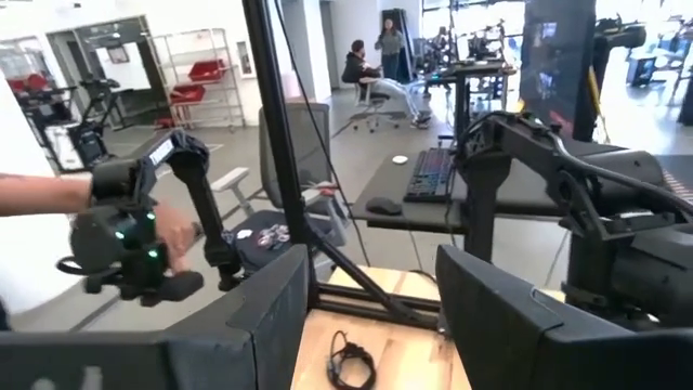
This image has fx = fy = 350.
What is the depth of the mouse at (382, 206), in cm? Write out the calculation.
True size ≈ 11.1 cm
Edges: (366, 206), (401, 206)
Apparent size = 401 - 366 = 35 px
Distance from the camera = focal length * true size / apparent size = 350 * 11.1 / 35 = 111.0 cm
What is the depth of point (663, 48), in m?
4.702
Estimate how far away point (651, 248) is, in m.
0.264
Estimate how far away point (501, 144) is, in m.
0.463
